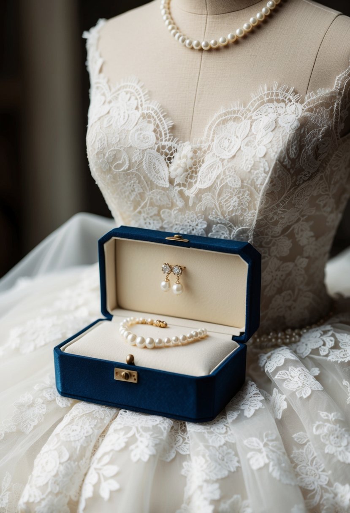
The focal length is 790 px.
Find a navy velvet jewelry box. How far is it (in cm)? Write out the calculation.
Pixel: (186, 312)
Opposite edges: (94, 401), (245, 243)
Size in the image = √((245 − 94)² + (401 − 243)²) = 219 px
Real size ≈ 20.9 cm
Depth = focal length × real size ÷ size in the image = 790 × 20.9 ÷ 219 = 75.4 cm
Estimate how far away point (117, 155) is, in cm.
78.9
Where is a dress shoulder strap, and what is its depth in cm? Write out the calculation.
Pixel: (93, 50)
Opposite edges: (91, 85), (100, 18)
Size in the image = √((100 − 91)² + (85 − 18)²) = 68 px
Real size ≈ 7.4 cm
Depth = focal length × real size ÷ size in the image = 790 × 7.4 ÷ 68 = 86.0 cm
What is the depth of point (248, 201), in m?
0.75
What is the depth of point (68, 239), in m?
1.11
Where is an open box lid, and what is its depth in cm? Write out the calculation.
Pixel: (202, 277)
Opposite edges: (100, 260), (259, 294)
Size in the image = √((259 − 100)² + (294 − 260)²) = 163 px
Real size ≈ 16.0 cm
Depth = focal length × real size ÷ size in the image = 790 × 16.0 ÷ 163 = 77.5 cm
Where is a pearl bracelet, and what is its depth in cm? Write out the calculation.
Pixel: (157, 341)
Opposite edges: (119, 330), (204, 337)
Size in the image = √((204 − 119)² + (337 − 330)²) = 85 px
Real size ≈ 8.1 cm
Depth = focal length × real size ÷ size in the image = 790 × 8.1 ÷ 85 = 75.3 cm
